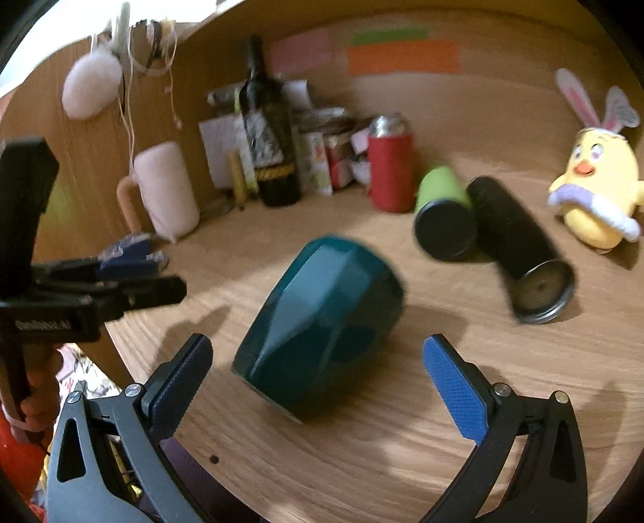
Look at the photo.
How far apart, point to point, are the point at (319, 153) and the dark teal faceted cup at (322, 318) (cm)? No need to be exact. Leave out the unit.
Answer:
34
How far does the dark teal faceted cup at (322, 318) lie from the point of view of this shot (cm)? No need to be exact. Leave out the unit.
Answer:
11
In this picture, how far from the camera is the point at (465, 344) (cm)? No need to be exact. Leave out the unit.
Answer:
14
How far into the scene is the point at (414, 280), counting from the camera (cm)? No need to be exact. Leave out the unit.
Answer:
21
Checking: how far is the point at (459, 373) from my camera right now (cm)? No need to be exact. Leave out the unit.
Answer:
7
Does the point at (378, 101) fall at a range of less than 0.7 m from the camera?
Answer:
Yep.
